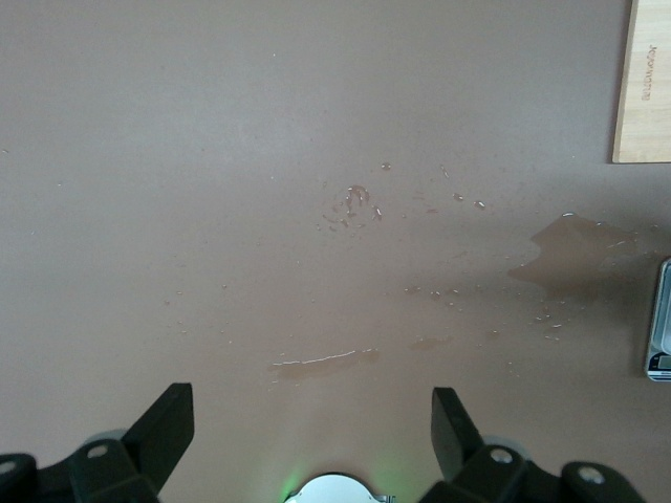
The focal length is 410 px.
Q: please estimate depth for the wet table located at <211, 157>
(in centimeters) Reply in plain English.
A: Along the camera's viewing axis, the wet table located at <211, 157> is 62.2 cm out.
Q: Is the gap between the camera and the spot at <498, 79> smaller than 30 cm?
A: no
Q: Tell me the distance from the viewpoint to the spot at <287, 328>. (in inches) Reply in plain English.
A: The spot at <287, 328> lies at roughly 26.7 in from the camera.
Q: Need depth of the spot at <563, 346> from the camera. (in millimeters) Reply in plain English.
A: The spot at <563, 346> lies at roughly 658 mm from the camera.
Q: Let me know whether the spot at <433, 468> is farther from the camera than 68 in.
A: no
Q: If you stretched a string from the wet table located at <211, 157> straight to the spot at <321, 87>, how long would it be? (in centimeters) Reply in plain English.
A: Taking depth into account, the wet table located at <211, 157> and the spot at <321, 87> are 19.7 cm apart.
